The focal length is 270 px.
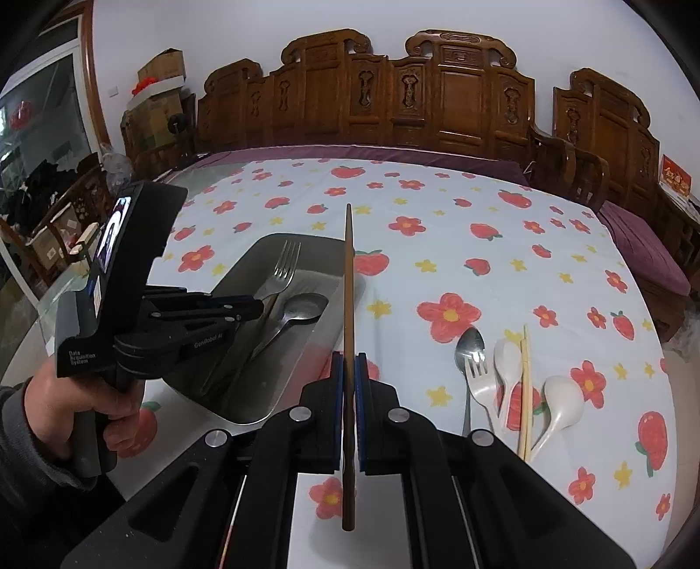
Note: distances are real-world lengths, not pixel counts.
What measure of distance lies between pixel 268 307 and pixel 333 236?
15.7 centimetres

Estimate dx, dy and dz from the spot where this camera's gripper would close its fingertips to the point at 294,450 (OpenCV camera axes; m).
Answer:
(-0.016, 0.007, -0.063)

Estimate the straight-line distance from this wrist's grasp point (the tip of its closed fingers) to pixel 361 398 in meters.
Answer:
0.04

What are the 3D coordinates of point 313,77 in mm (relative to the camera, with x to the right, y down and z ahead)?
(-184, -1162, 1083)

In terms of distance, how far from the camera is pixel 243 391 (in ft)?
0.73

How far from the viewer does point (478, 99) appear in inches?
34.13

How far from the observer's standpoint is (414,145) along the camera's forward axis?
3.621ft

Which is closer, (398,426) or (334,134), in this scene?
(398,426)

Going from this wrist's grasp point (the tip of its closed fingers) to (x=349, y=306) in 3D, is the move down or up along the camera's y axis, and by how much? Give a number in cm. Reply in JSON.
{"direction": "up", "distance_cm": 3.0}

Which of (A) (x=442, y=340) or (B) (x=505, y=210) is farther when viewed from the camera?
(B) (x=505, y=210)

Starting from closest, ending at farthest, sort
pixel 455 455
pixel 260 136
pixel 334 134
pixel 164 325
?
pixel 455 455 → pixel 164 325 → pixel 334 134 → pixel 260 136

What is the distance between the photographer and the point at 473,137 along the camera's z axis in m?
0.97

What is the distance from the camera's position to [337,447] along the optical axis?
0.226 feet

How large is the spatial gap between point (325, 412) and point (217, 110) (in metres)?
2.05

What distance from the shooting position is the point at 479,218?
0.41m

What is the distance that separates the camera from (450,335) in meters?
0.25

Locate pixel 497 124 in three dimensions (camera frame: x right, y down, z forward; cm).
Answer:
(67.0, -76.9, 89.0)

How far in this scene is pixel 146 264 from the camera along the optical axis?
4.31 inches

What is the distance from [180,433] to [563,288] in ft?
1.57

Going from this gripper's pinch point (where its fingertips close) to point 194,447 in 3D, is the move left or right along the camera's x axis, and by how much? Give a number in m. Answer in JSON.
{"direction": "left", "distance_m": 0.044}

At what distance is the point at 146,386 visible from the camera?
0.23 metres

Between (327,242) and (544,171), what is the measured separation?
0.86m

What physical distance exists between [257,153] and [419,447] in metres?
1.56

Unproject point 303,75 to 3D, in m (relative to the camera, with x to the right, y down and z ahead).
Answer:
(-0.243, -1.196, 1.093)

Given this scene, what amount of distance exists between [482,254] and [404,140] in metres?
1.03

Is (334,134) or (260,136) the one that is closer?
(334,134)

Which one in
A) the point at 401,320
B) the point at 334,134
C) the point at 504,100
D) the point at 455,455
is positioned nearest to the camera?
the point at 455,455
